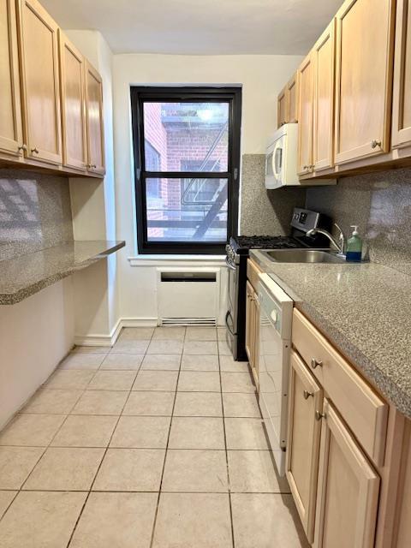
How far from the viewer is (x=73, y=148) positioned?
2.50m

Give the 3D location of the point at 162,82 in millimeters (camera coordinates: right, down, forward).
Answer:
(-375, -1659, 3428)

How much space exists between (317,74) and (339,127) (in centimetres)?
52

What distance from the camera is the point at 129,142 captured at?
11.6 feet

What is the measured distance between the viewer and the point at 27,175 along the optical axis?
2.48 m

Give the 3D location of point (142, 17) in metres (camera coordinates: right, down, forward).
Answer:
(-0.42, -1.73, 2.67)

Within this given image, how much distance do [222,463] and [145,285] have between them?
214 centimetres

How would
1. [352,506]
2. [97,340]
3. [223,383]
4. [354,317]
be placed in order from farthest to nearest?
[97,340]
[223,383]
[354,317]
[352,506]

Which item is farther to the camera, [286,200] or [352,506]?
[286,200]

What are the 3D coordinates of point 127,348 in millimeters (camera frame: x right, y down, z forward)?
(-657, 621, 3314)

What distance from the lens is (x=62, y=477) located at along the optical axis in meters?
1.76

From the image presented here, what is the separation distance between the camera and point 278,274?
1848 mm

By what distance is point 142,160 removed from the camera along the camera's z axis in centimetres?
366

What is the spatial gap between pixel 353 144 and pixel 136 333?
2.54 m

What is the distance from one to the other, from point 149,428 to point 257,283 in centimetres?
101

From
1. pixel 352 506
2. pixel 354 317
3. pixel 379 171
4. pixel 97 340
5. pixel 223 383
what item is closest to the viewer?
pixel 352 506

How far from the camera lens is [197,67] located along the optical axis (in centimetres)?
340

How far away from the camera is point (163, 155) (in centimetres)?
369

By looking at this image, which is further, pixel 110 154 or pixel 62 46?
pixel 110 154

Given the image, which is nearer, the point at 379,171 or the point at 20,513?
the point at 20,513

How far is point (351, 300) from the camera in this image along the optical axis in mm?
1346

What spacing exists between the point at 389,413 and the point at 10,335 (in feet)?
6.73

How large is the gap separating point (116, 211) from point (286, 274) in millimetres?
2198
